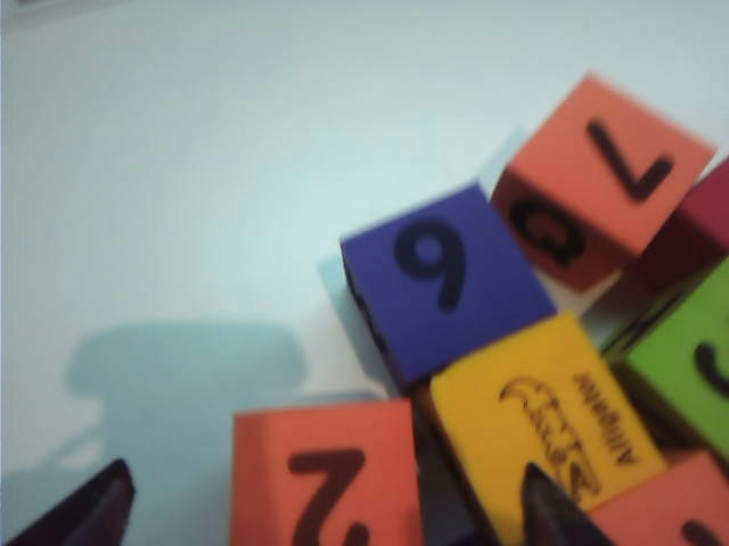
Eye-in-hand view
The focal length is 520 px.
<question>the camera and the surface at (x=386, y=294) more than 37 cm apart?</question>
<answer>no</answer>
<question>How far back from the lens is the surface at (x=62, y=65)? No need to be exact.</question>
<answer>It's roughly 25 cm from the lens.</answer>
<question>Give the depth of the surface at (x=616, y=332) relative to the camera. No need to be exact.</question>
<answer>Roughly 20 cm from the viewpoint.</answer>
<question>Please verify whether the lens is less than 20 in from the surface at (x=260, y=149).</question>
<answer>yes</answer>
